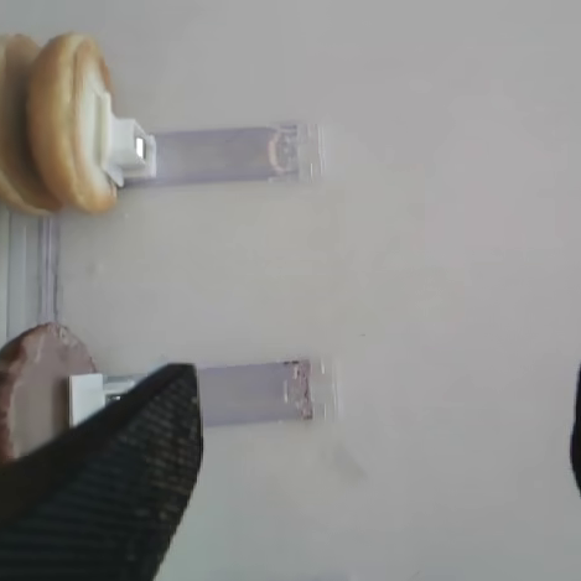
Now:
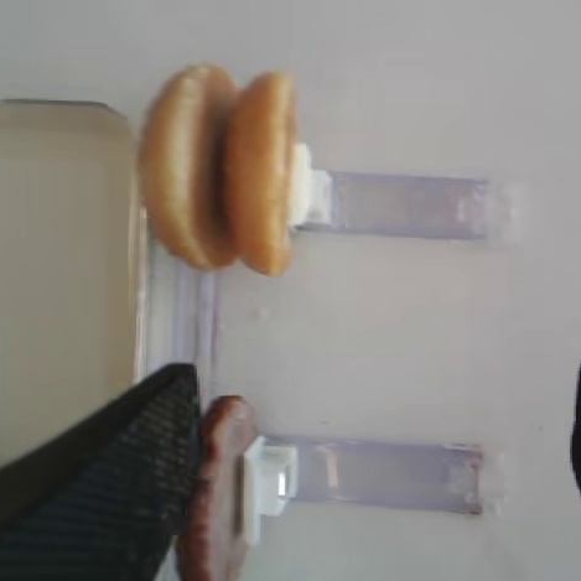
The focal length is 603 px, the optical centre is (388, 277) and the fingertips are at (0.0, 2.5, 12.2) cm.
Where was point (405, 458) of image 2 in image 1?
[241, 378]
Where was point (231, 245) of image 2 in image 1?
[42, 187]
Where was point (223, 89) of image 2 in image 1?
[27, 50]
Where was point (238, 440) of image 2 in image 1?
[61, 362]
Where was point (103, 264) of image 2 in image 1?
out of view
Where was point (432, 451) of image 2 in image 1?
[266, 367]
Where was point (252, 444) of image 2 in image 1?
[85, 374]
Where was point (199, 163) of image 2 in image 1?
[1, 112]
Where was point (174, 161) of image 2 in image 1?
out of view
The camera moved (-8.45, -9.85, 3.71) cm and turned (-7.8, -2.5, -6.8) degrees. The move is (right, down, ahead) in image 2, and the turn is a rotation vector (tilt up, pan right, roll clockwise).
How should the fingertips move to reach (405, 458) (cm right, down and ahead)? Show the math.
Match in image 1: (241, 378)
Lens distortion: small
With the camera's turn undone = (241, 378) rotated by (7.8, 2.5, 6.8) degrees = (264, 278)
Disparity in y = 278 − 458 = -180 px
Pixels from centre = 278 − 277 = 1 px
Depth = (focal length × move down − pixels from centre × move ahead) ÷ disparity = (603 × (-9.85) − 1 × 3.71) ÷ (-180) = (-5939.55 − 3.71) ÷ (-180) = -5943.26 ÷ (-180) = 33.0 cm
Right of the camera = (x − centre x) × depth ÷ focal length = (405 − 388) × 33.0 ÷ 603 = 0.9 cm
Down from the camera = (y − centre y) × depth ÷ focal length = (458 − 277) × 33.0 ÷ 603 = 9.9 cm
From the fingertips = (right, down, depth) − fingertips = (0.9, 9.9, 33.0) − (0.0, 2.5, 12.2) = (0.9, 7.4, 20.8) cm
Between the fingers? no
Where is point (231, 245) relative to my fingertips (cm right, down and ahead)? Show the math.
Match in image 1: (42, 187)
Lens distortion: small
With the camera's turn undone = (42, 187) rotated by (7.8, 2.5, 6.8) degrees = (83, 64)
Disparity in y = 64 − 245 = -181 px
Pixels from centre = 64 − 277 = -213 px
Depth = (focal length × move down − pixels from centre × move ahead) ÷ disparity = (603 × (-9.85) − (-213) × 3.71) ÷ (-181) = (-5939.55 − (-790.23)) ÷ (-181) = -5149.32 ÷ (-181) = 28.4 cm
Right of the camera = (x − centre x) × depth ÷ focal length = (231 − 388) × 28.4 ÷ 603 = -7.4 cm
Down from the camera = (y − centre y) × depth ÷ focal length = (245 − 277) × 28.4 ÷ 603 = -1.5 cm
From the fingertips = (right, down, depth) − fingertips = (-7.4, -1.5, 28.4) − (0.0, 2.5, 12.2) = (-7.4, -4.0, 16.2) cm
Between the fingers? no
